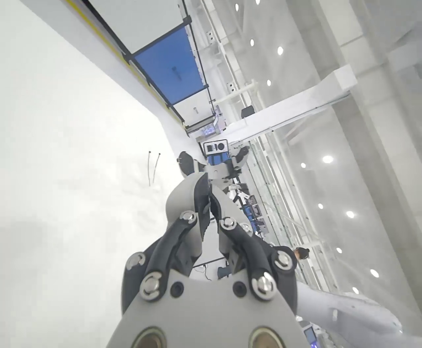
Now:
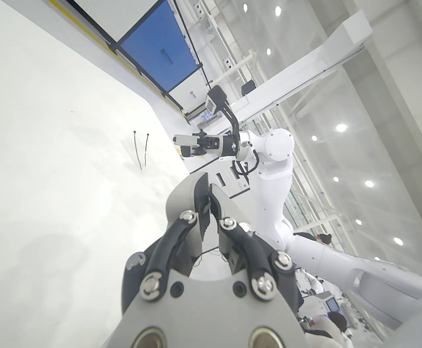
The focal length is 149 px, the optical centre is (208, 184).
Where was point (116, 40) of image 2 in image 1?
[131, 52]
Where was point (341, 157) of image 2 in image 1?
[326, 186]
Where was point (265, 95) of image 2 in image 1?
[262, 121]
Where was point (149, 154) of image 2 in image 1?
[157, 171]
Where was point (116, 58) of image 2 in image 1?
[128, 68]
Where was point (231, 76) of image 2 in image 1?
[233, 98]
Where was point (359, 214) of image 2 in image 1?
[340, 243]
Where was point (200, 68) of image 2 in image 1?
[206, 89]
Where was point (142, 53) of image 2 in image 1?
[154, 67]
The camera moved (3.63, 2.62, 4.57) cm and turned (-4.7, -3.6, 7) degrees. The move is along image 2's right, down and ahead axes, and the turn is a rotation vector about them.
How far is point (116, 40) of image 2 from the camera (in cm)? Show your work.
In image 1: (131, 52)
Lens distortion: small
With the camera's turn undone = (131, 52) rotated by (4.7, 3.6, -7) degrees = (120, 44)
Shift in x = 120 - 116 = 4 px, too small to triangulate
Estimated depth ≈ 176.6 cm
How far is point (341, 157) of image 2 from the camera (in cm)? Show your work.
In image 1: (326, 186)
Lens distortion: small
With the camera's turn undone = (326, 186) rotated by (4.7, 3.6, -7) degrees = (341, 158)
Shift in y = 158 - 157 = 1 px, too small to triangulate
Estimated depth ≈ 359.5 cm
